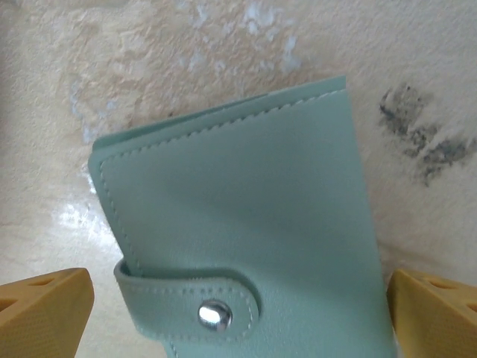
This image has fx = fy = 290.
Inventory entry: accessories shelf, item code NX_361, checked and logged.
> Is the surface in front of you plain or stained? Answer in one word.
Stained
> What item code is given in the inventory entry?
The item code is NX_361.
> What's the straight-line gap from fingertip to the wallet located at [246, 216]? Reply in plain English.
The wallet located at [246, 216] sits 0.031 metres from the gripper's fingertips.
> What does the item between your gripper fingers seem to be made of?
It seems to be made of leather or imitation leather.
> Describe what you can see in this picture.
A pale green wallet with stitched edges and a snap-fastened strap lies on a worn, beige surface, with the tips of two yellowish gripper fingers at the lower corners.
